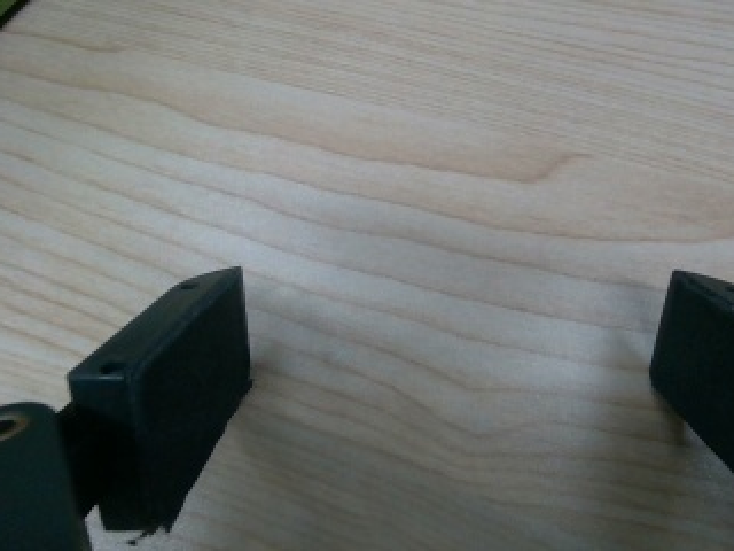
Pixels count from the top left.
distance between point <418, 79> and point <79, 297> (m) ... 0.101
range to point <457, 343> (m) ... 0.102
Euclidean point <388, 161>–point <725, 35> (m) ... 0.111
viewer distance to point <251, 60> (m) ... 0.147
camera-nearest of point <292, 478> and point <79, 297> ... point <292, 478>
